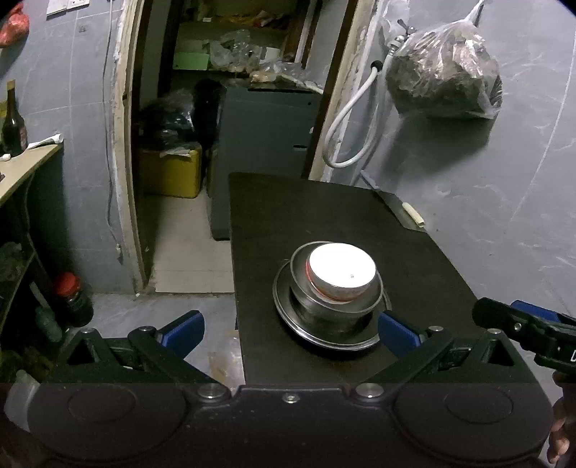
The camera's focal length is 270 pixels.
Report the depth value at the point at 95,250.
Maybe 891 mm.
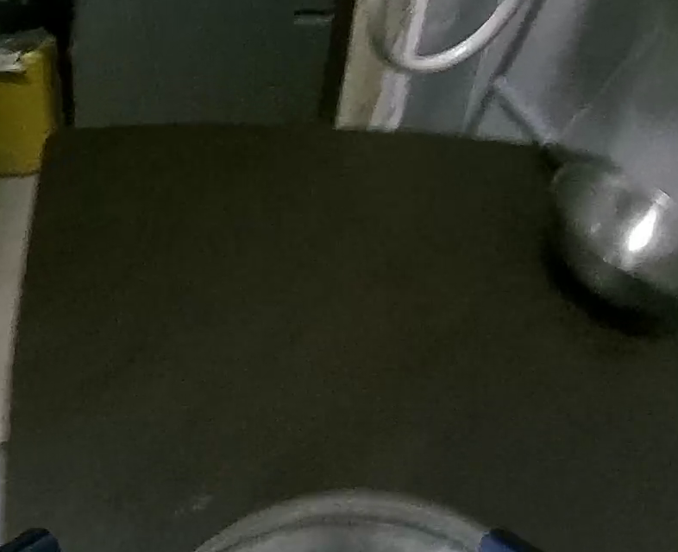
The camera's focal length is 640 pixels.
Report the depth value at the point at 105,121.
Maybe 1070 mm.
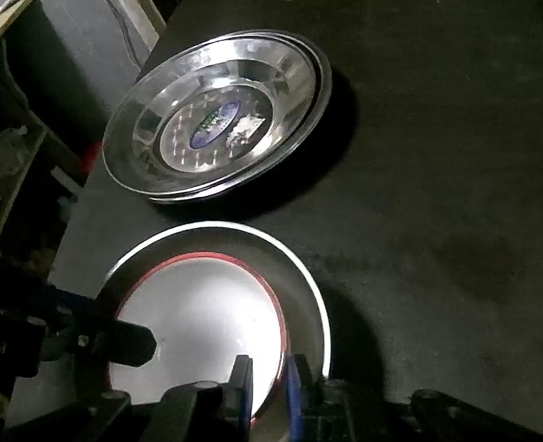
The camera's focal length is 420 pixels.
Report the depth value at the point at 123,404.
Maybe 80 mm.
